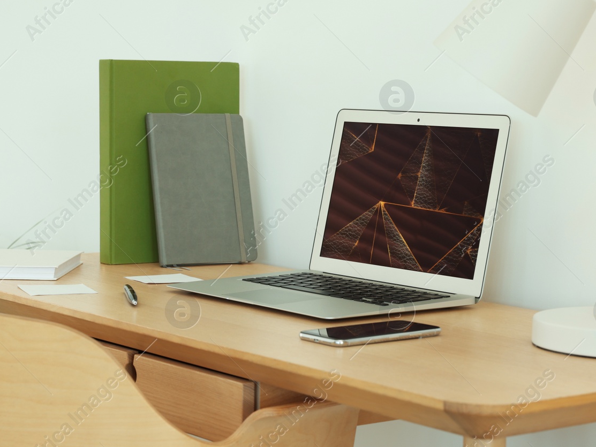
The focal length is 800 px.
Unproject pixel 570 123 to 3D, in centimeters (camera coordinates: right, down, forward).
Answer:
(42, -15, 124)

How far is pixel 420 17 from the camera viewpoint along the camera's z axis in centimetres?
146

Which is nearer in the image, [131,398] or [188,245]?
[131,398]

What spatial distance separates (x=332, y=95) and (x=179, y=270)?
1.55 ft

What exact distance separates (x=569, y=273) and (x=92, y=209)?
4.32ft

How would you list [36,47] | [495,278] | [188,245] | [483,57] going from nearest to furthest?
1. [483,57]
2. [495,278]
3. [188,245]
4. [36,47]

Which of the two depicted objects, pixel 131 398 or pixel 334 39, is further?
pixel 334 39

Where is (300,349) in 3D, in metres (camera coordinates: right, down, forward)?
(0.00, 0.14, 0.90)

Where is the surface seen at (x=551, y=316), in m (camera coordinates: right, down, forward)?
(0.30, 0.11, 0.94)

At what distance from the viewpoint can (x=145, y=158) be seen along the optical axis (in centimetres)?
165

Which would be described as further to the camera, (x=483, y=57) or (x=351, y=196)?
(x=351, y=196)

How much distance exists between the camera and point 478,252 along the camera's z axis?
4.07 feet

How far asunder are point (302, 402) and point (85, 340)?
0.32 metres

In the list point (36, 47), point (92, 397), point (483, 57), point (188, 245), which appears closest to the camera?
point (92, 397)

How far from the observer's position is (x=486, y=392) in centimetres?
73

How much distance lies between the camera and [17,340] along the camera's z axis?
781 millimetres

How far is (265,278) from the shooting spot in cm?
137

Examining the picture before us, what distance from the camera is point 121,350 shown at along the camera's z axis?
117 centimetres

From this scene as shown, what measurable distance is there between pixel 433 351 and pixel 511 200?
1.64 ft

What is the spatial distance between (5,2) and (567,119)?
1573 mm

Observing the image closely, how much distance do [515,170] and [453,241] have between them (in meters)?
0.17

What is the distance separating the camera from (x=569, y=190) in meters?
1.24

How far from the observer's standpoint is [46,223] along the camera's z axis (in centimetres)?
219
